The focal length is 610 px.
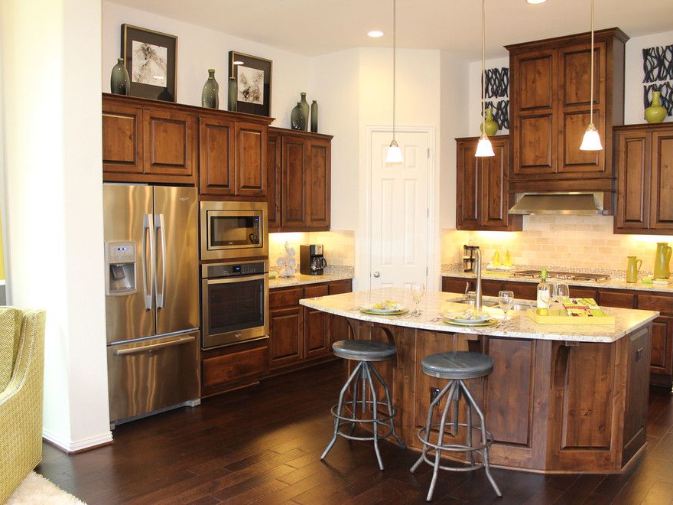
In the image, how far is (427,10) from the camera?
529 centimetres

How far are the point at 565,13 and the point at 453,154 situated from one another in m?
2.01

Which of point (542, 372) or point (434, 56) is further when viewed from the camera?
point (434, 56)

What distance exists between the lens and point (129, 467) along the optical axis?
386 cm

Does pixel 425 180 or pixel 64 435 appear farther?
pixel 425 180

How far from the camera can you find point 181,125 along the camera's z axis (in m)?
5.01

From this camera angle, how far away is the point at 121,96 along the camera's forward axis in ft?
15.0

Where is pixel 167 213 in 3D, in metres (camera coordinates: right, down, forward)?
(-1.34, -0.31, 4.85)

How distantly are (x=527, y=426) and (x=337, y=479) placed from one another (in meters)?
1.20

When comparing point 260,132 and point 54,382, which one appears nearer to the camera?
point 54,382

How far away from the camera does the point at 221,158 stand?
5.35 metres

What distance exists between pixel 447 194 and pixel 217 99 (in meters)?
2.78

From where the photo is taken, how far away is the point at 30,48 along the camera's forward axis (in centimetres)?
427

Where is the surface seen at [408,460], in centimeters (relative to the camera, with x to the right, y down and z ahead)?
(46, 134, 397)

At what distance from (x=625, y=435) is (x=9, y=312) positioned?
3.84 metres

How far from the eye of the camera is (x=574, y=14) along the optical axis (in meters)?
5.39

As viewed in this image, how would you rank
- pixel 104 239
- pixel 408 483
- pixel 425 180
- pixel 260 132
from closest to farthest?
pixel 408 483 → pixel 104 239 → pixel 260 132 → pixel 425 180

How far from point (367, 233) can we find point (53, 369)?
351cm

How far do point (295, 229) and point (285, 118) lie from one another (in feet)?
4.29

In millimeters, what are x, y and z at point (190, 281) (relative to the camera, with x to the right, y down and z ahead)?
(-1205, 242, 5050)

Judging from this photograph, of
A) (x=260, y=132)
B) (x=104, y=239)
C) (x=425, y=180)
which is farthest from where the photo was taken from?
(x=425, y=180)

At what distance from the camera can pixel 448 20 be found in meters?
5.58

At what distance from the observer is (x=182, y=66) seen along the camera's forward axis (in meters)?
5.76
